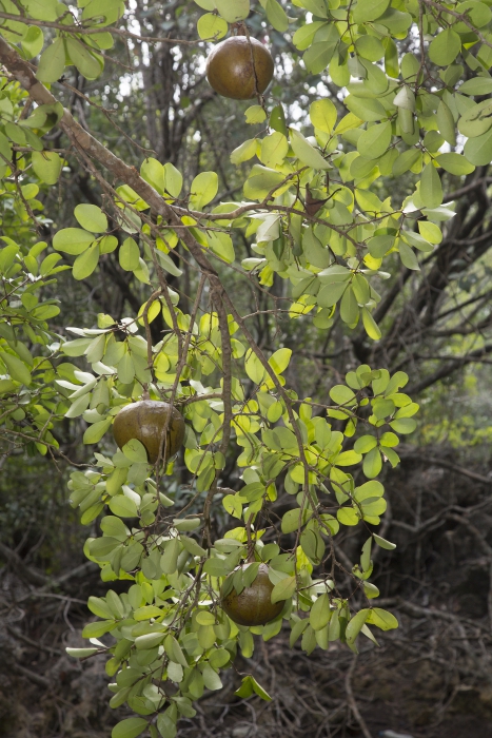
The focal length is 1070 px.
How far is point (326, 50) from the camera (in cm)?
174.1
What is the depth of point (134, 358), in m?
1.988
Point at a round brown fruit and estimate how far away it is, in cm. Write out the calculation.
Location: (150, 427)
Edges: (115, 418), (183, 435)
Apparent size = √((183 − 115)² + (435 − 418)²) = 70 px
Real size ≈ 12.7 cm
Distance from the camera = focal length × real size ÷ apparent size = 1070 × 12.7 ÷ 70 = 194.1 cm
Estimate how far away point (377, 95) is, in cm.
175.4
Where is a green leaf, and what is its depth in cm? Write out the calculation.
Location: (446, 123)
Edges: (440, 101), (452, 146)
Apparent size = √((452 − 440)² + (146 − 101)²) = 47 px
Real size ≈ 7.2 cm
Distance from the camera = focal length × real size ÷ apparent size = 1070 × 7.2 ÷ 47 = 163.9 cm
